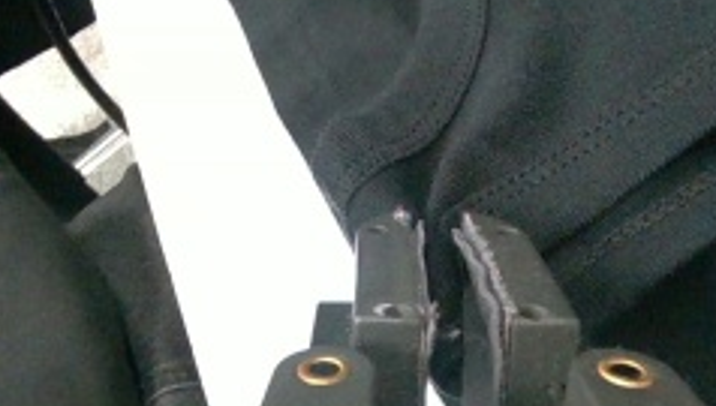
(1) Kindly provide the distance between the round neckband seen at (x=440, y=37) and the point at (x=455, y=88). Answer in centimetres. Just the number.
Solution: 1.9
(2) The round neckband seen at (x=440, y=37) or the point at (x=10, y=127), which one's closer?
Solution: round neckband seen at (x=440, y=37)
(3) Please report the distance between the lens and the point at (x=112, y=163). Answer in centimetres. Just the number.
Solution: 120.4
